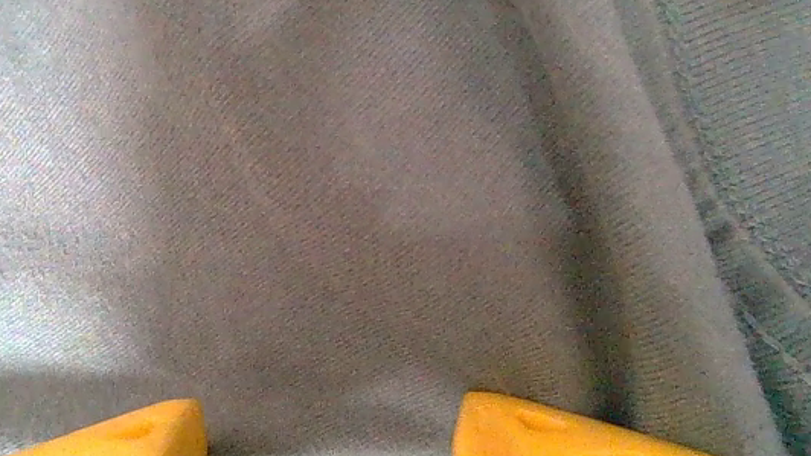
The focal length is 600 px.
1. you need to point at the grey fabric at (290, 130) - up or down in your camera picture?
up
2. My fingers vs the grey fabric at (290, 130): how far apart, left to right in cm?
left 0.7
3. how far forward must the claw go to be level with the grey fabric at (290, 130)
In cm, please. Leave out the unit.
2.1
